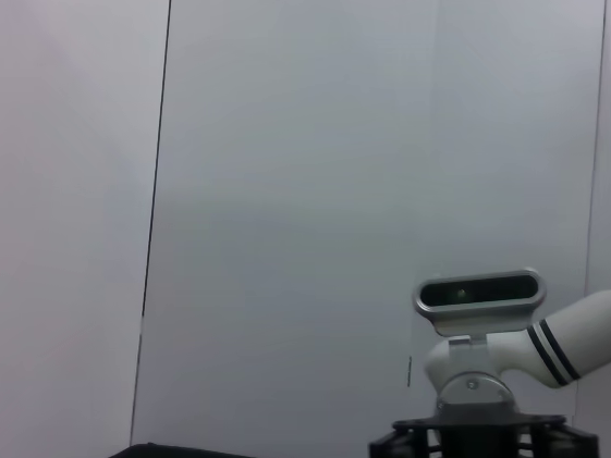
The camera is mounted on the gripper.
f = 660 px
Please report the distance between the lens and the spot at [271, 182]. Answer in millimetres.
945 millimetres

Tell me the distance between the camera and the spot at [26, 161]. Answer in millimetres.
659 millimetres

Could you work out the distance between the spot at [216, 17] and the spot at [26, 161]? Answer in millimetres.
402 millimetres

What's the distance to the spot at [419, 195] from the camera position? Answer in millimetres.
934 millimetres

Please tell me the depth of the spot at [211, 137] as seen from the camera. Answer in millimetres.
948 millimetres

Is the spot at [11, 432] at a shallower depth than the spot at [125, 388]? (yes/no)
yes

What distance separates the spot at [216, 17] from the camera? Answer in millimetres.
950 millimetres

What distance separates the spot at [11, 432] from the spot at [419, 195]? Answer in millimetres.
582 millimetres

